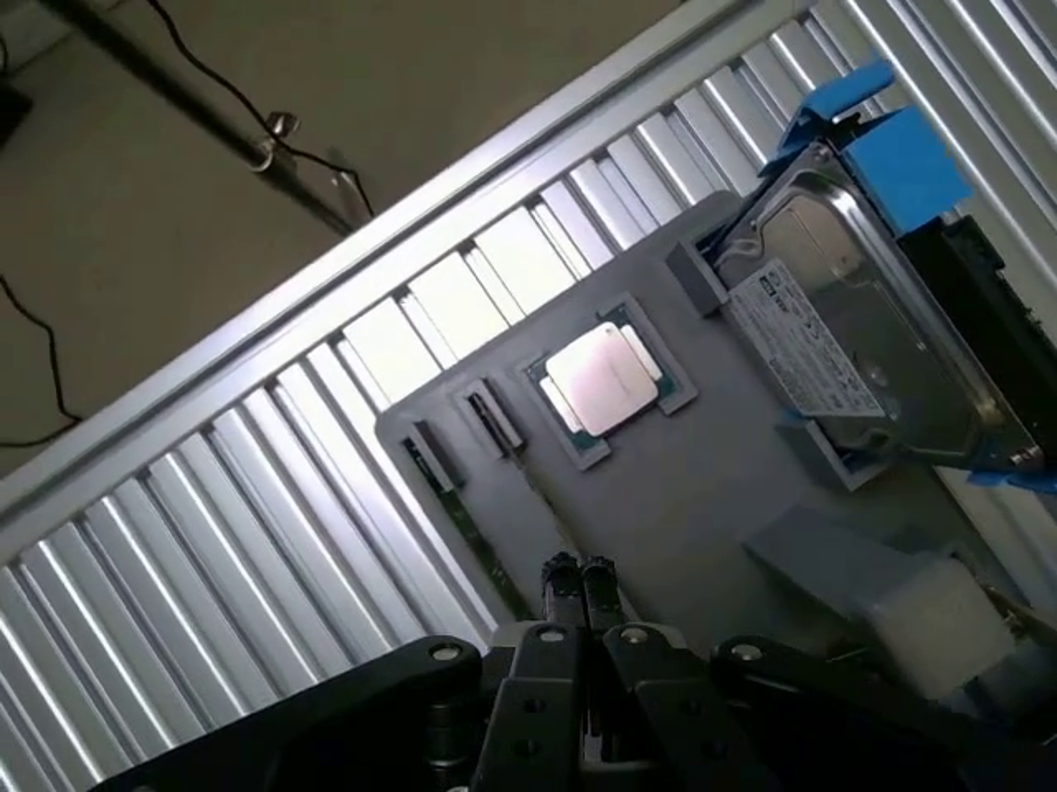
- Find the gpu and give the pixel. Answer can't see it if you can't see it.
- can't see it
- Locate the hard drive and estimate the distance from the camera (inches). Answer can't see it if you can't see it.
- (861, 332), 7 inches
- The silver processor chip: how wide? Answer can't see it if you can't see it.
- Measured across, the silver processor chip comes to 2 inches.
